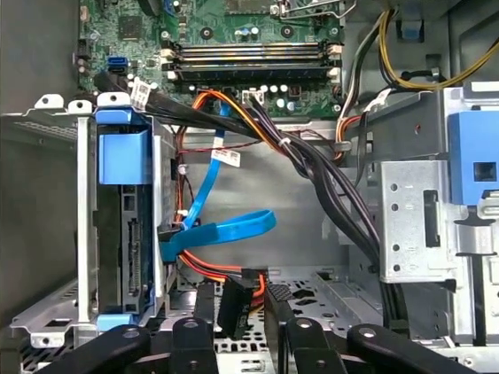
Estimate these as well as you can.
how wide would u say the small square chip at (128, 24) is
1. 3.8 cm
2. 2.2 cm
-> 2.
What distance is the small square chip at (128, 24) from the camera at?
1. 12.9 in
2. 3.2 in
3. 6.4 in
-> 1.
